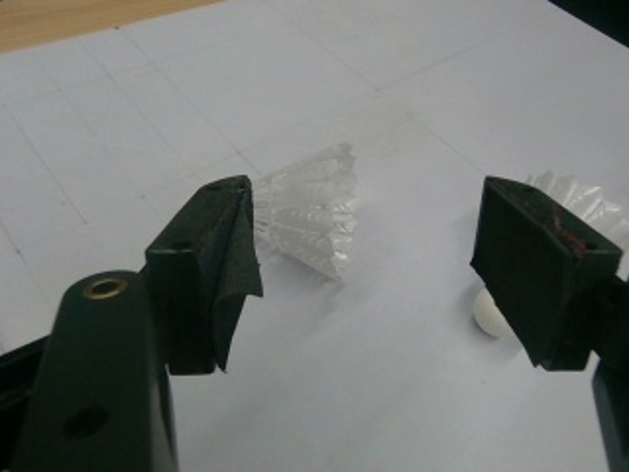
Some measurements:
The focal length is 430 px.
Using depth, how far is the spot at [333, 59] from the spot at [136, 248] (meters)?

0.21

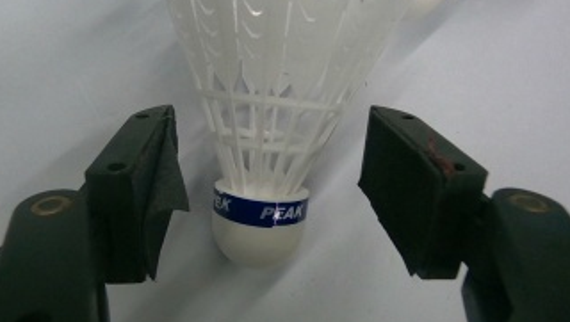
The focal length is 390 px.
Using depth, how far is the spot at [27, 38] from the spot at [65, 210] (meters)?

0.07

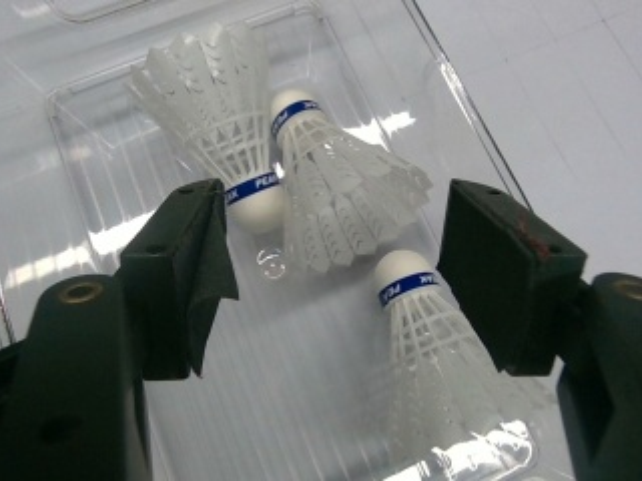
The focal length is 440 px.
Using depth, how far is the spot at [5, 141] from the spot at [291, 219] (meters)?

0.15

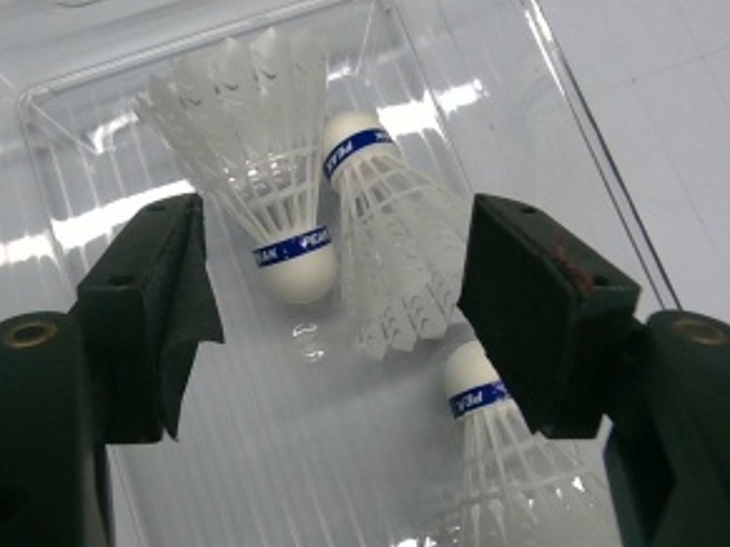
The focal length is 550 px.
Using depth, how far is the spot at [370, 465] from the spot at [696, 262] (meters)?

0.14

